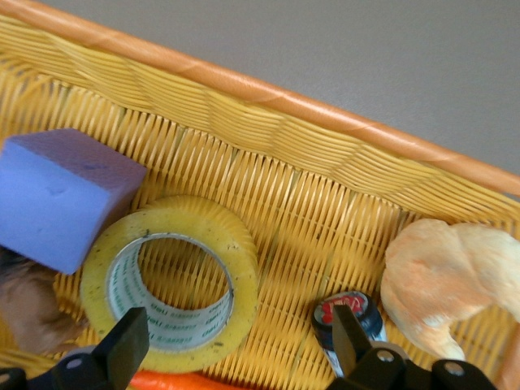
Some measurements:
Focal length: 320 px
1. Where would you grab the purple cube near (67, 186), its left or right side, to pull it in toward the middle of the image?
Options: right | left
right
2. Trimming the image from the top edge downward, which of the tape near (190, 340) or the purple cube near (67, 186) stays visible longer?
Options: the tape | the purple cube
the tape
3. In standard image coordinates, where y grows downward, which of the purple cube near (67, 186) or the tape near (190, 340) has the smaller y value?
Options: the purple cube | the tape
the purple cube
